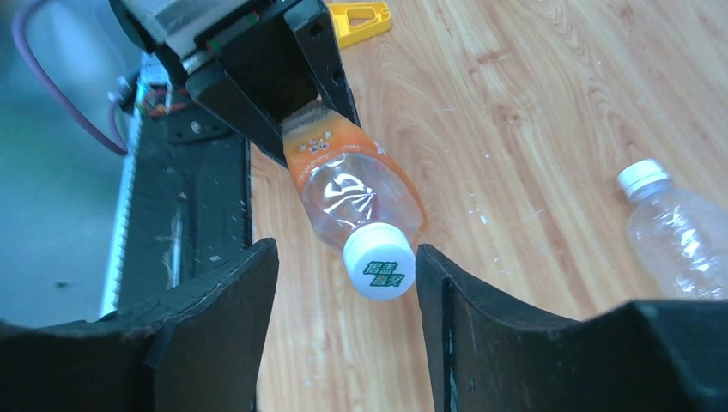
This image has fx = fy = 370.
Looking at this photo, which direction (right or left) should the gripper shift to avoid the white cap seen at [378, 249]? Left.
Going from the bottle seen at [360, 197] to the white cap seen at [378, 249], what are the camera-frame left/right, up/down and forward/back distances? [m] Right 0.007 m, then down 0.022 m, then back 0.027 m.
